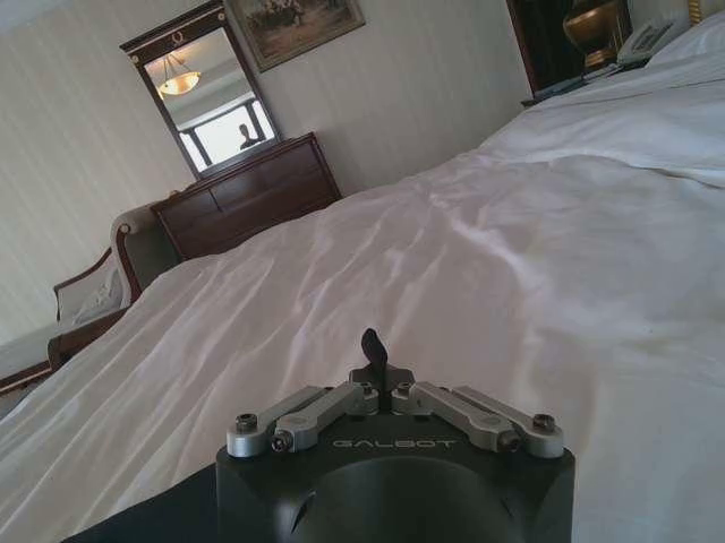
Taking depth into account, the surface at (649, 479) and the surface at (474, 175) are 90.7 centimeters apart.
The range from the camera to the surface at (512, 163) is 101.7 centimeters.
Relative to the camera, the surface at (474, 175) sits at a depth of 105.8 centimeters.
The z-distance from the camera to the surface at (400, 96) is 318.9 centimeters.
